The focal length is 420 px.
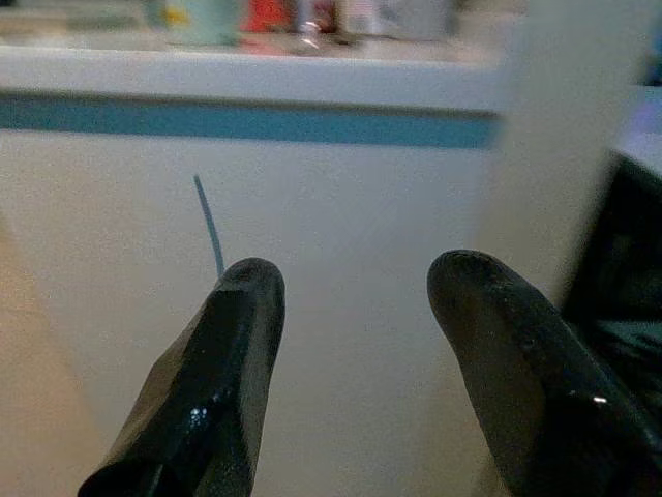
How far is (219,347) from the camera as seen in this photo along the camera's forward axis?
6.5 cm

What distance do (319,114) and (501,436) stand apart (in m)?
0.336

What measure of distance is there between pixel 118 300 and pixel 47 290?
0.327 feet

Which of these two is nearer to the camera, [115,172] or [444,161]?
[444,161]

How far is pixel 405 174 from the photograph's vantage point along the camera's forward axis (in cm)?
39.1

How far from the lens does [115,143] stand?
423mm

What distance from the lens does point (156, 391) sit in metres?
0.061

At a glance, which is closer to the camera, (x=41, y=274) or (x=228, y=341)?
(x=228, y=341)

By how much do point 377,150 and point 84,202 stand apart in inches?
12.95

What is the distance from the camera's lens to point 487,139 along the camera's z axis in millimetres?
360

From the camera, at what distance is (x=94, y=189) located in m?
0.455

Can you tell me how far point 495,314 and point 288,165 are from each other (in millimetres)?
352

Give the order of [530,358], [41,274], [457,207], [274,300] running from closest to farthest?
[530,358] < [274,300] < [457,207] < [41,274]

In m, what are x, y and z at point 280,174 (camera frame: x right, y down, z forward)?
(-0.045, -0.070, 0.412)

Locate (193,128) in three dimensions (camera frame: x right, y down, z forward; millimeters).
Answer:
(-127, -112, 401)

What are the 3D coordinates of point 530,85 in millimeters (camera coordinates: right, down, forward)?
(163, -129, 331)

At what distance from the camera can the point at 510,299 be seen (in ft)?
0.241

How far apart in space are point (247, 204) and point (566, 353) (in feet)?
1.297

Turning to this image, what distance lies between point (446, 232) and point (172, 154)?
0.935 feet

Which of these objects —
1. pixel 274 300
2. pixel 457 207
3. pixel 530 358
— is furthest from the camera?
pixel 457 207

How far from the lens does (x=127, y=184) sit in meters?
0.446

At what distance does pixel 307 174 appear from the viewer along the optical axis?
40.7cm

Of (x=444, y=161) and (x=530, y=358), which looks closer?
(x=530, y=358)
